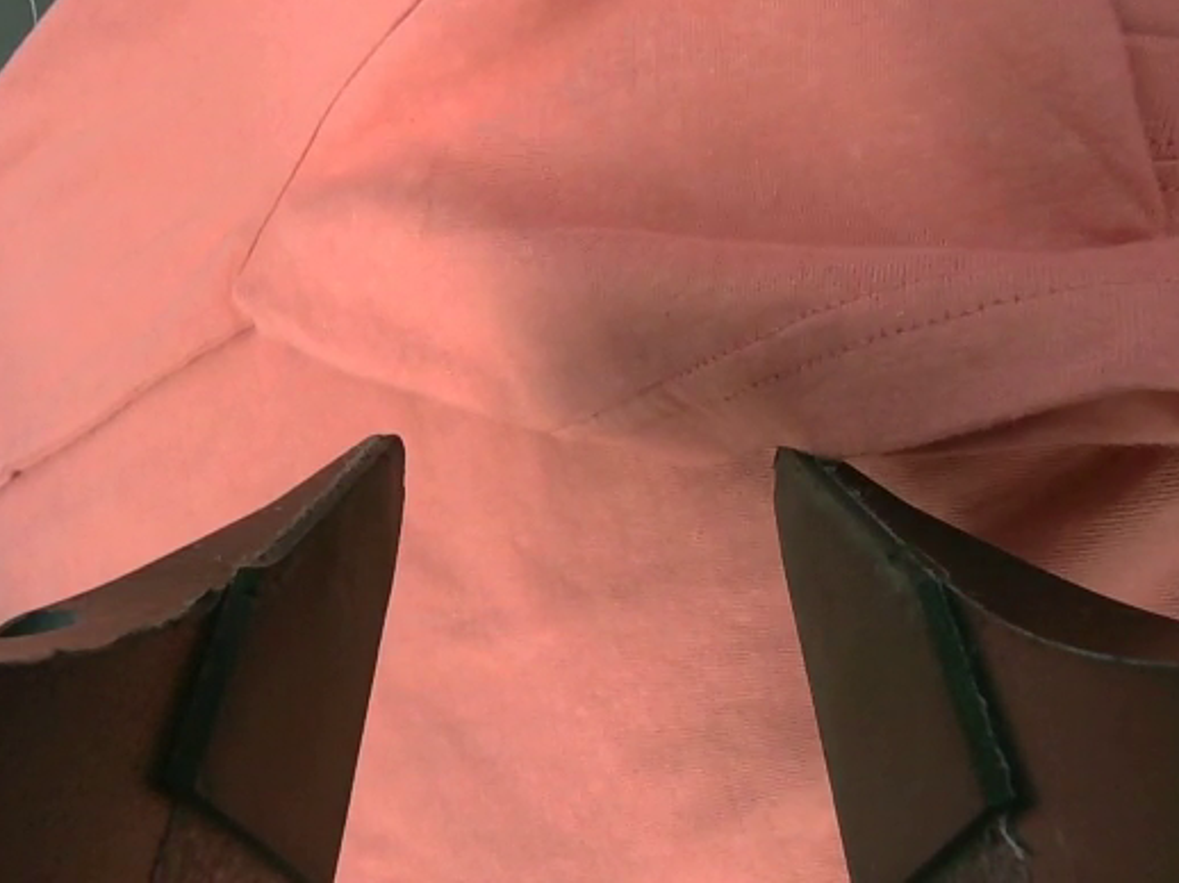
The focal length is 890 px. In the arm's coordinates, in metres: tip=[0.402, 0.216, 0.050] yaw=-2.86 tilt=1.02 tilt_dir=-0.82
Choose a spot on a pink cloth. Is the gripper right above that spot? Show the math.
Pink cloth: pixel (604, 144)
Where the gripper would land: (658, 449)
Error right in the picture ≈ -0.016 m
Error up in the picture ≈ 0.060 m
Picture right, in the arm's axes = (cos(yaw), sin(yaw)) = (cos(-2.86), sin(-2.86)) = (-0.961, -0.278)
Picture up, in the arm's axes = (-sin(yaw), cos(yaw)) = (0.278, -0.961)
Move = error right * picture right + error up * picture up = -0.016 * (-0.961, -0.278) + 0.060 * (0.278, -0.961) = (0.032, -0.053) m
Goal = tip + move = (0.402, 0.216) + (0.032, -0.053) = (0.434, 0.163) m
Length of the move = sqrt(0.032^2 + (-0.053)^2) = 0.062 m
Lined up (within 0.02 m)? 0.062 >= 0.02, so no
